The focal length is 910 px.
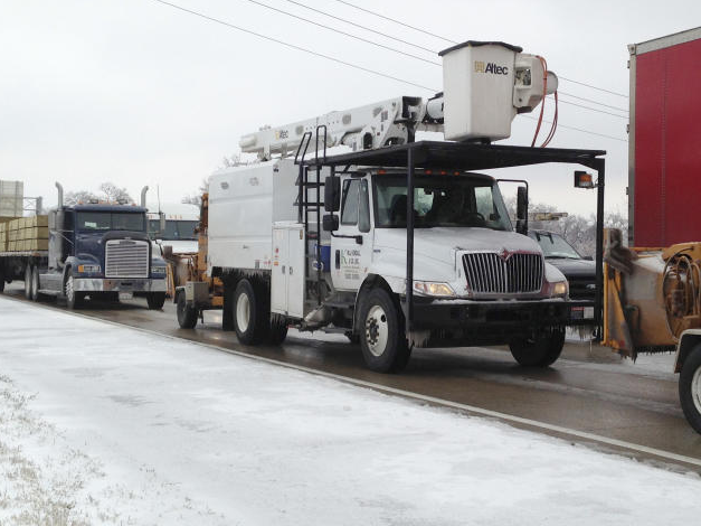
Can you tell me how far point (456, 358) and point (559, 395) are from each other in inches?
147

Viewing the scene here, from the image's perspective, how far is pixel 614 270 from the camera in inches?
362

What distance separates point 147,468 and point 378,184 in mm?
6475

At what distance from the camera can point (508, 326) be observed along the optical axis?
36.3 feet

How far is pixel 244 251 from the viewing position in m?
15.4

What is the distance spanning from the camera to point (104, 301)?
92.7ft

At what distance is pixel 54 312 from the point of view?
21864 millimetres

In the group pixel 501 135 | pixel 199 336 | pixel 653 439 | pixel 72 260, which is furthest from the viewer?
pixel 72 260

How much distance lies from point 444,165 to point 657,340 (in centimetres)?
444

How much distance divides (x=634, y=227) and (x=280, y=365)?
5072 mm

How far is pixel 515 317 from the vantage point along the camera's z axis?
11076 millimetres

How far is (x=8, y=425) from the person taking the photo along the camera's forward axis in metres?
7.60

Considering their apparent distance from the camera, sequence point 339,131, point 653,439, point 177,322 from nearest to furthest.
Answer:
point 653,439 → point 339,131 → point 177,322

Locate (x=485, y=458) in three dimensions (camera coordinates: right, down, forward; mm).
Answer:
(1002, 1444, 6676)

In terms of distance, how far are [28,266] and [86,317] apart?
923cm

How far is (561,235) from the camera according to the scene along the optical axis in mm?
18949

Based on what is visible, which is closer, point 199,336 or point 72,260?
point 199,336

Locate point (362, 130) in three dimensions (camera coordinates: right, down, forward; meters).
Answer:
(0.18, -1.95, 13.39)

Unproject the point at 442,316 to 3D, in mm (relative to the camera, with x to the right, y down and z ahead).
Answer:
(1089, 630, 10737)

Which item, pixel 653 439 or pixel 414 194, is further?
pixel 414 194

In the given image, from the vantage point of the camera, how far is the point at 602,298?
32.7 feet

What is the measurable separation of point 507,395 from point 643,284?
2.00 metres

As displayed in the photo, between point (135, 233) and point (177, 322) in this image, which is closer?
point (177, 322)
